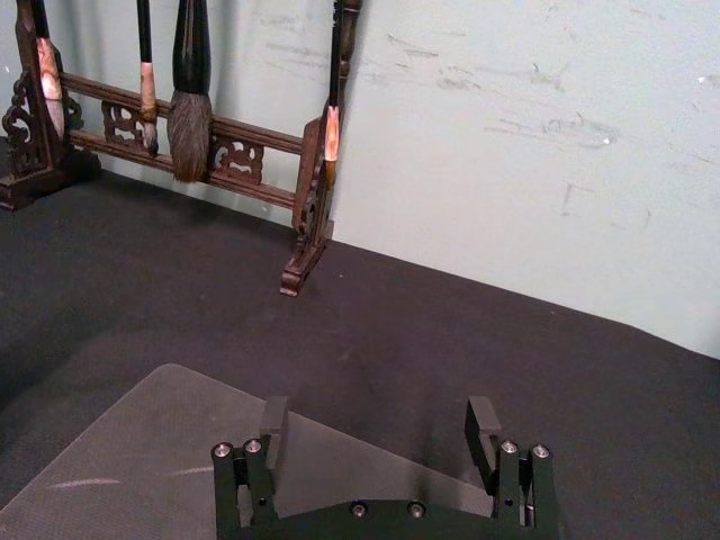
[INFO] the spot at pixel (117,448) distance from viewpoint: 22 centimeters
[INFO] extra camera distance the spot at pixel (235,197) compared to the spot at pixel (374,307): 9 centimeters
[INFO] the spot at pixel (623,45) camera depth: 29 centimeters
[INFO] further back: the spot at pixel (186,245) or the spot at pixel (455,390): the spot at pixel (186,245)
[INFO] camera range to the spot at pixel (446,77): 33 centimeters
